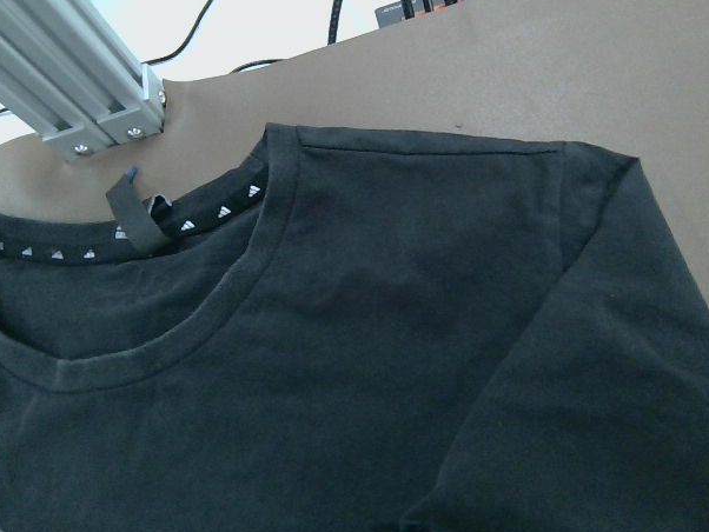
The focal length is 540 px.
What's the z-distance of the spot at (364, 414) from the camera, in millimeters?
228 mm, roughly.
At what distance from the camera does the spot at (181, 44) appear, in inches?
19.3 in from the camera.
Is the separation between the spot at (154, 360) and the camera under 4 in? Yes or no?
no
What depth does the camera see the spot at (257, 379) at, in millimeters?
Roughly 243 mm from the viewpoint.
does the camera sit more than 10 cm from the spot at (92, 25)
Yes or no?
yes
